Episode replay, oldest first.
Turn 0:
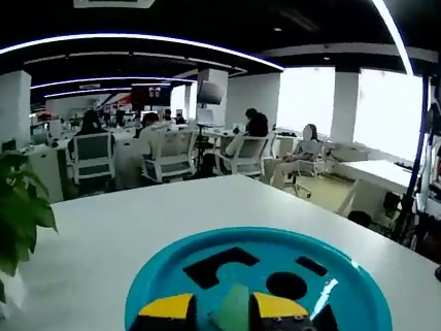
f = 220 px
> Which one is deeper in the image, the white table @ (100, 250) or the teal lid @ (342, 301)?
The white table.
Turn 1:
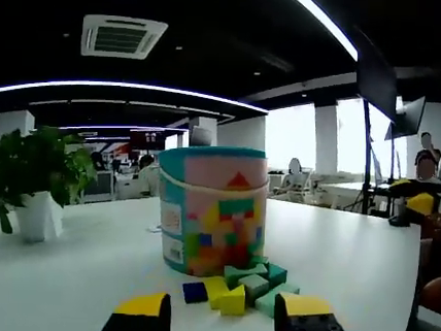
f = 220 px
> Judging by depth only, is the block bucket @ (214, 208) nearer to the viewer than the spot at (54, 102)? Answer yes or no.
Yes.
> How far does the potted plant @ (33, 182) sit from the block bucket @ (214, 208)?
0.42 meters.
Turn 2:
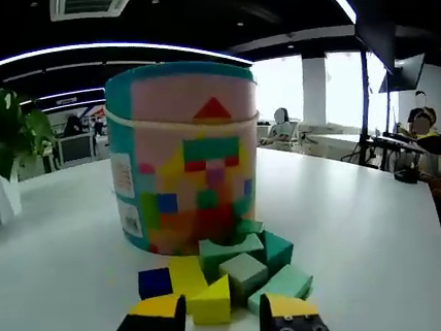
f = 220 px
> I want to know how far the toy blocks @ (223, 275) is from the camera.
0.16 meters.
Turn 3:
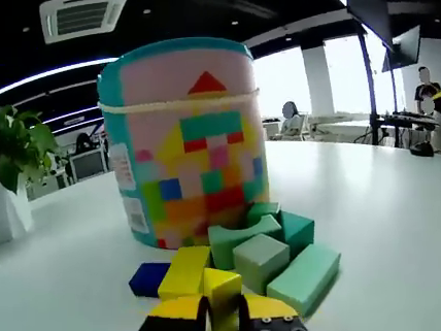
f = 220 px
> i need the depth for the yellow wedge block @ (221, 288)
0.10 meters.
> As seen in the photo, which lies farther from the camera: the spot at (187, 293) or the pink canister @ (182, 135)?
The pink canister @ (182, 135).
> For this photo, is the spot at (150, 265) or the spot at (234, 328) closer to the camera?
The spot at (234, 328).
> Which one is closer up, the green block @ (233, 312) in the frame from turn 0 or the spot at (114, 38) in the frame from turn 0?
The green block @ (233, 312) in the frame from turn 0.
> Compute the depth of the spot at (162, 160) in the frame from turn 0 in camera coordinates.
2.34 meters.
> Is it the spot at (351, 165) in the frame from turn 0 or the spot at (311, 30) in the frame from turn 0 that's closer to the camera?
The spot at (351, 165) in the frame from turn 0.
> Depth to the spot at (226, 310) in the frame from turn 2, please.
0.13 meters.
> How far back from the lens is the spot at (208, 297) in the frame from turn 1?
0.23 meters.
